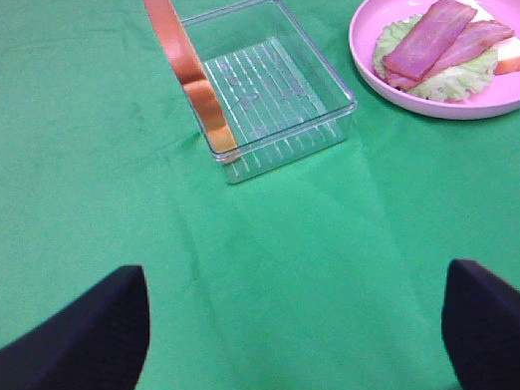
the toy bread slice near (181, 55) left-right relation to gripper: left
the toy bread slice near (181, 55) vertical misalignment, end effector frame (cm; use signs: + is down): -2.1
